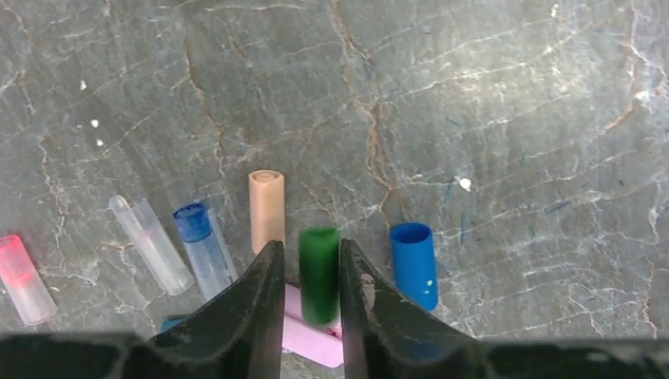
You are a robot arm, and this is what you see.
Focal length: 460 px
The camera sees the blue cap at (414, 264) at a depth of 16 cm.
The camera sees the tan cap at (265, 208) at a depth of 16 cm.
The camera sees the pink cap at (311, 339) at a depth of 17 cm.
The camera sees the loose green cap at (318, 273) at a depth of 15 cm.
